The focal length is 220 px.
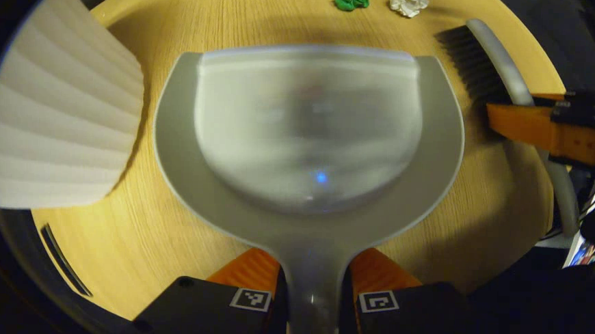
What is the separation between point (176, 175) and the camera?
0.405ft

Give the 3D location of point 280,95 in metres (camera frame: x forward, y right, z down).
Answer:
(0.158, -0.014, -0.061)

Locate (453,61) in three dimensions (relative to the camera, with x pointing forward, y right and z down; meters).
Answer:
(0.183, 0.185, -0.139)

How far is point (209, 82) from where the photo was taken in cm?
15.7

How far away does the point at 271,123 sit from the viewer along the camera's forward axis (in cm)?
15.8

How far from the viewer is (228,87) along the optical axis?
0.157m

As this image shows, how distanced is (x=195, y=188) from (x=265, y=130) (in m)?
0.068

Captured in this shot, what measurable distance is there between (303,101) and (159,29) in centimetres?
21.4

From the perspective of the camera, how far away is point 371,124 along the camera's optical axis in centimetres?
15.7

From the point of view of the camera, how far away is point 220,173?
15.5 centimetres

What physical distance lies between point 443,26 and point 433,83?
16.5 cm

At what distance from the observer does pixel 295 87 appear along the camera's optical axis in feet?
0.516

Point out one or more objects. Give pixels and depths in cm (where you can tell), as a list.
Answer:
- broom (480, 65)
- grey dustpan (309, 123): 15.8 cm
- white ribbed garbage bin (63, 123)

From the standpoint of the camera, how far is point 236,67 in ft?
0.509

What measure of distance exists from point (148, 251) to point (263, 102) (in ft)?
0.622
